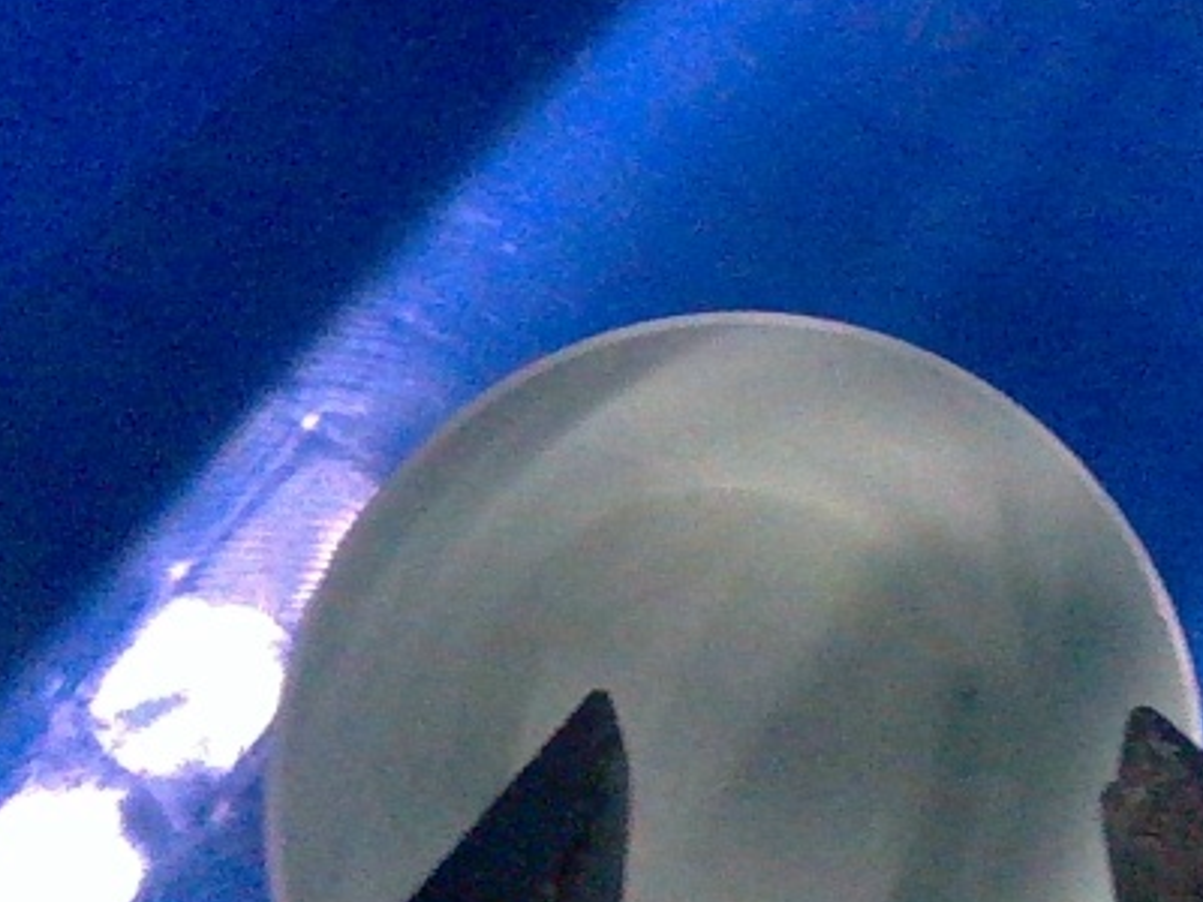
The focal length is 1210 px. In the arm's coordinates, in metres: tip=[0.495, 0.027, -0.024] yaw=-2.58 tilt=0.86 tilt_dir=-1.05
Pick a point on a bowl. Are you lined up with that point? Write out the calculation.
Bowl: at (711, 711)
Spot straight below the gripper: (791, 803)
Error right in the image ≈ -0.013 m
Error up in the image ≈ 0.014 m
Image right, in the arm's axes = (cos(yaw), sin(yaw)) = (cos(-2.58), sin(-2.58)) = (-0.846, -0.533)
Image up, in the arm's axes = (-sin(yaw), cos(yaw)) = (0.533, -0.846)
Move = error right · image right + error up · image up = -0.013 · (-0.846, -0.533) + 0.014 · (0.533, -0.846) = (0.018, -0.005) m
Target = tip + move = (0.495, 0.027) + (0.018, -0.005) = (0.513, 0.022) m
Distance to move = √(0.018² + (-0.005)²) = 0.019 m
Lined up (within 0.02 m)? 0.019 < 0.02, so yes
